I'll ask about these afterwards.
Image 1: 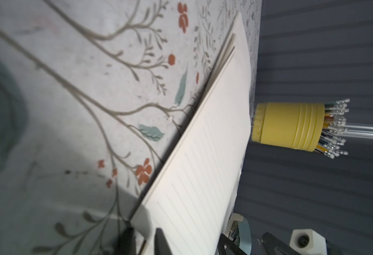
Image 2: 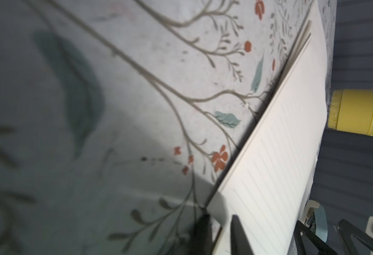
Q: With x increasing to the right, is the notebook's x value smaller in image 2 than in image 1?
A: no
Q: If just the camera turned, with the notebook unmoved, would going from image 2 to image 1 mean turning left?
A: no
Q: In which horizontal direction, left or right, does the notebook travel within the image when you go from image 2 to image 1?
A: left
